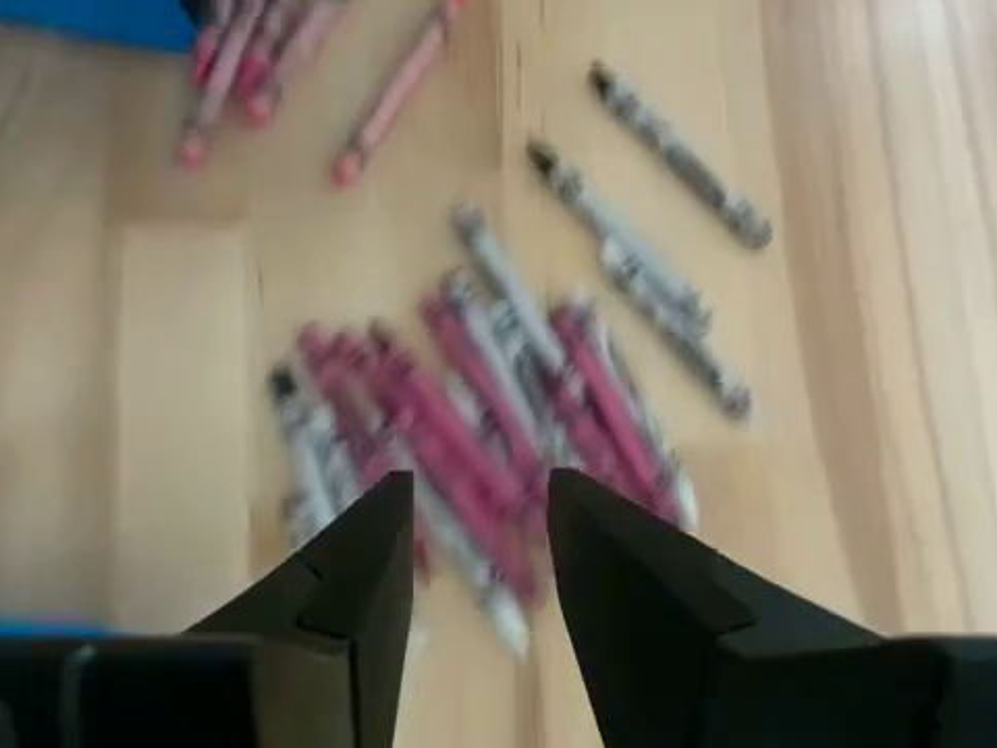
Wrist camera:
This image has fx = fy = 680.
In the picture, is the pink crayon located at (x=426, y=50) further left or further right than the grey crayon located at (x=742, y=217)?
Left.
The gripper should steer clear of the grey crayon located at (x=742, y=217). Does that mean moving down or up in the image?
Down.
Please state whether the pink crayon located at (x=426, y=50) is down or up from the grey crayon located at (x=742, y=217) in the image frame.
Up.
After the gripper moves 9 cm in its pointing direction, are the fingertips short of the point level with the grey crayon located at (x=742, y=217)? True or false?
True.
